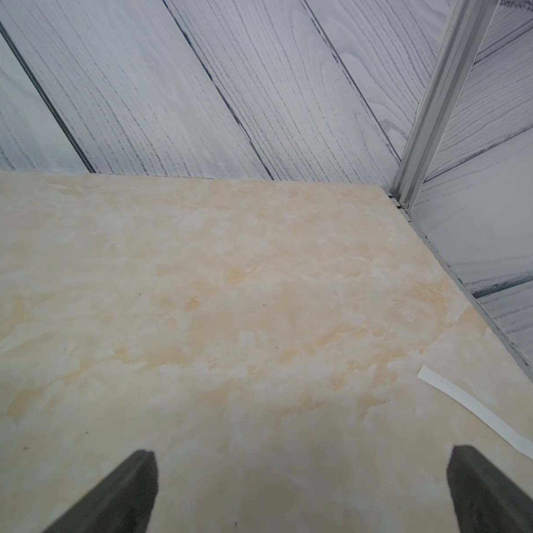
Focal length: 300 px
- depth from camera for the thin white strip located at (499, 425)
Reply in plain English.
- Around 20.8 centimetres.
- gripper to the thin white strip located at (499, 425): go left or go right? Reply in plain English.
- Right, I think.
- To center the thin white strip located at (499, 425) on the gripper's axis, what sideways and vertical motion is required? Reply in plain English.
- The gripper should go 13.9 centimetres right and 9.0 centimetres down.
